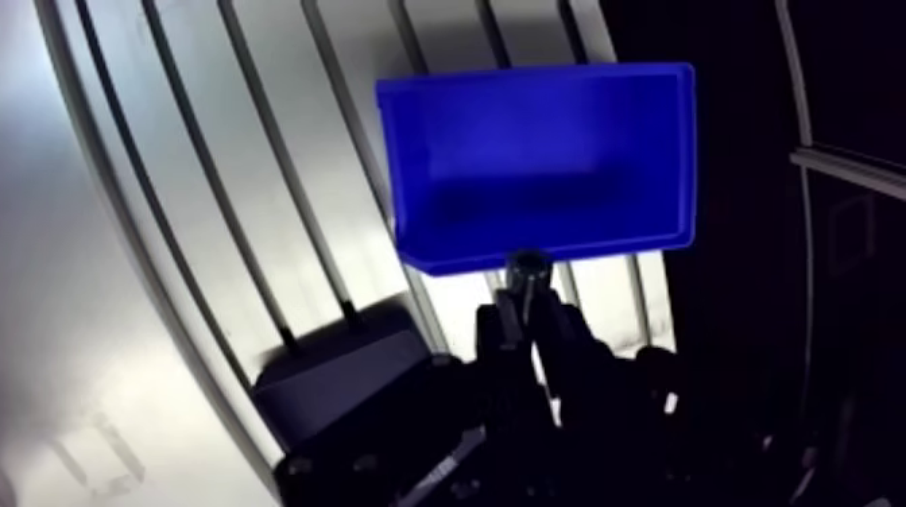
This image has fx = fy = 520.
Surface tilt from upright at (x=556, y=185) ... 87°
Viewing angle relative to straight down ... 19°
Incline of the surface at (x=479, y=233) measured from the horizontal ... 84°
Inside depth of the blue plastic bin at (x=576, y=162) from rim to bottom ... 7.3 cm
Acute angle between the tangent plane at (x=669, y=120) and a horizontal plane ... 88°
